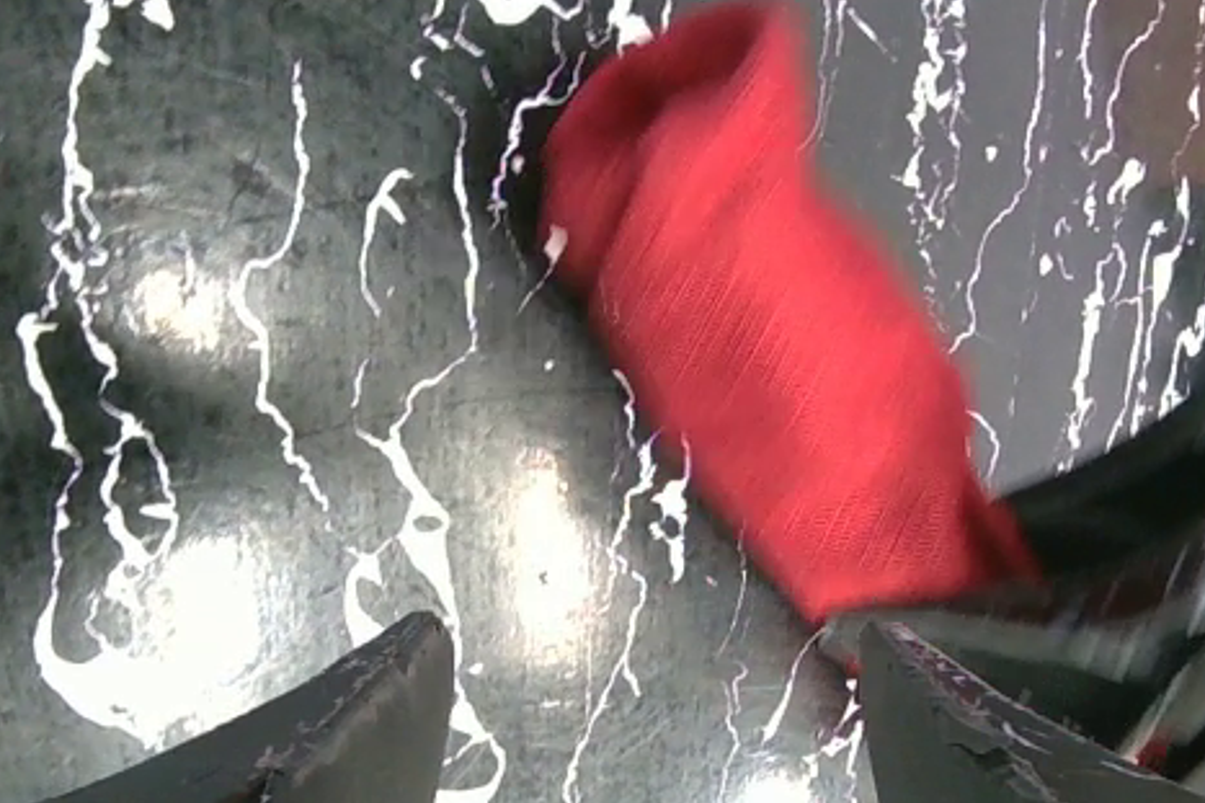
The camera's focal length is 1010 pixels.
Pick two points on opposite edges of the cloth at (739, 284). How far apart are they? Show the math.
Physical size ≈ 14.6 cm
Edge pixels: (631, 51), (889, 606)
Size in the image = √((889 − 631)² + (606 − 51)²) = 612 px
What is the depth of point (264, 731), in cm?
9.4
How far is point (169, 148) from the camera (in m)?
0.167
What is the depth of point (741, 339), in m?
0.208
